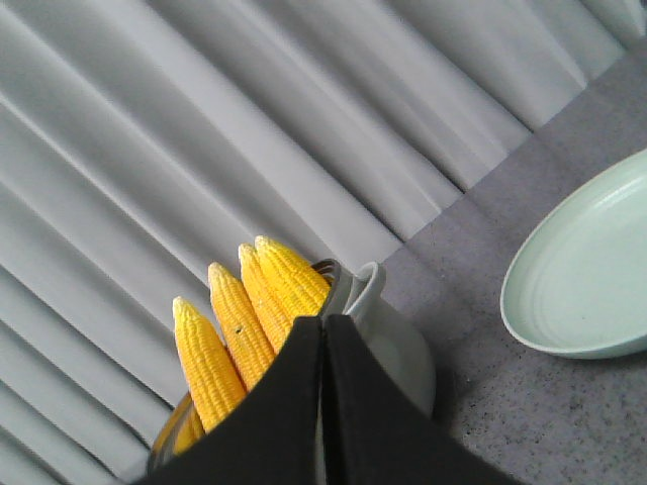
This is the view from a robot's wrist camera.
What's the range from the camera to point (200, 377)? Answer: about 47.8 centimetres
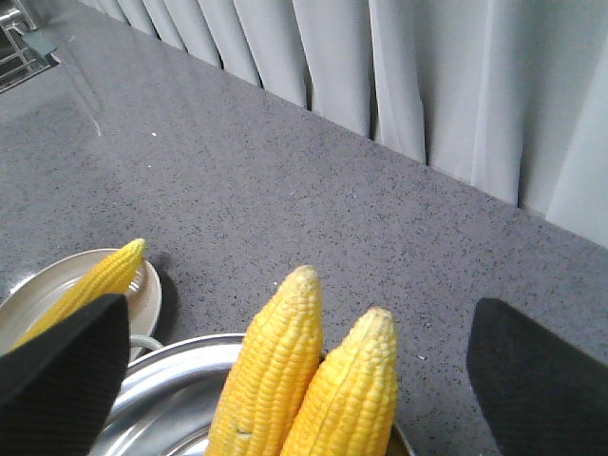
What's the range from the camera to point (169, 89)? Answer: about 83.9 centimetres
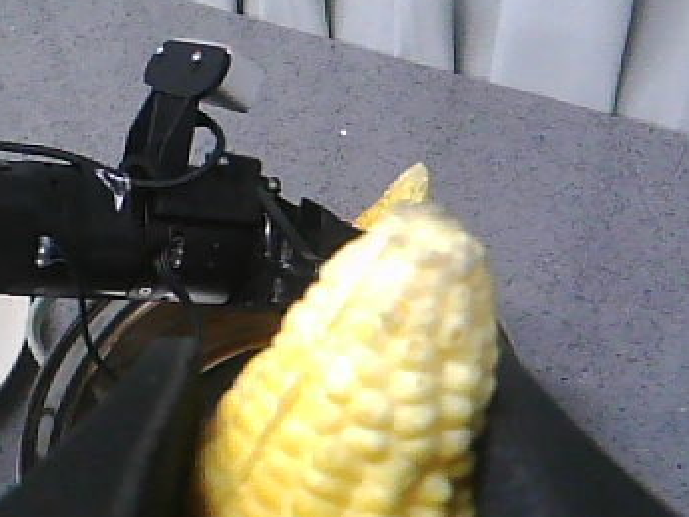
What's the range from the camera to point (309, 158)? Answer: about 75.1 centimetres
